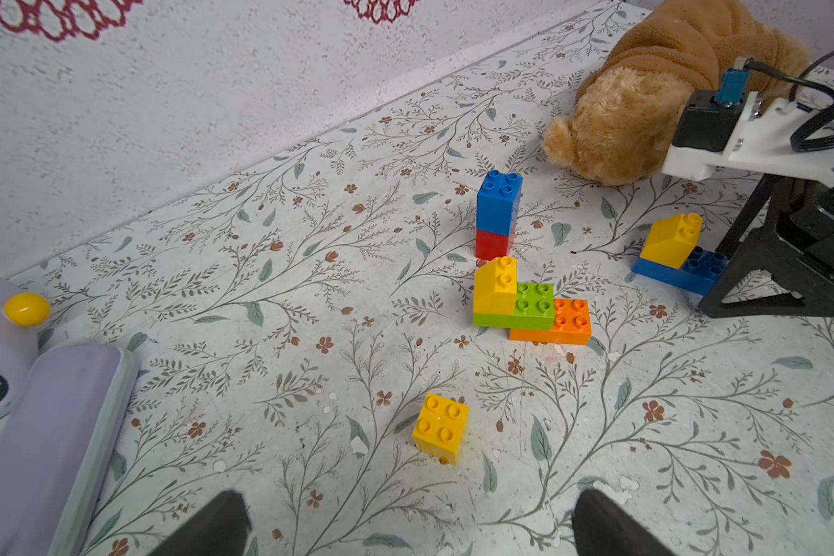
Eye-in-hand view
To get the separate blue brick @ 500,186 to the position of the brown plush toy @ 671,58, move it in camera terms 163mm right, 117mm up and 18mm forward.
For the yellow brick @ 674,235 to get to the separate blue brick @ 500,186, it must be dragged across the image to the left.
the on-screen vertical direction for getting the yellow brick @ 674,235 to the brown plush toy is up
